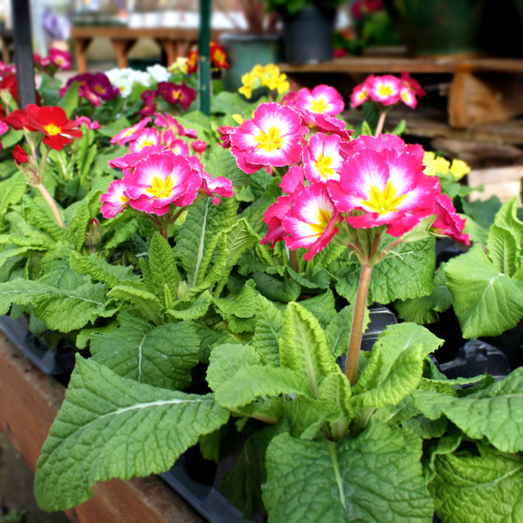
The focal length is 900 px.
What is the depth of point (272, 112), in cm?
62.8
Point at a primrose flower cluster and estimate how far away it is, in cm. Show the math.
Position in the image: (338, 175)
Endpoints: (236, 129), (467, 236)
Size in pixels = √((467 - 236)² + (236 - 129)²) = 255 px
Physical size ≈ 14.9 cm
Depth = focal length · physical size / size in pixels = 900 · 14.9 / 255 = 52.6 cm
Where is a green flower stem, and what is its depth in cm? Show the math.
Position in the image: (358, 323)
Endpoints: (351, 384), (367, 262)
Size in pixels = √((367 - 351)² + (384 - 262)²) = 123 px
Physical size ≈ 7.4 cm
Depth = focal length · physical size / size in pixels = 900 · 7.4 / 123 = 54.1 cm
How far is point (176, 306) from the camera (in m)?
0.62
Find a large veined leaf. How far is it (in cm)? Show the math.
Position in the image: (116, 433)
Endpoints: (36, 466), (211, 395)
Size in pixels = √((211 - 36)² + (466 - 395)²) = 189 px
Physical size ≈ 11.2 cm
Depth = focal length · physical size / size in pixels = 900 · 11.2 / 189 = 53.3 cm
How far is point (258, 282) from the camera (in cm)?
65.1
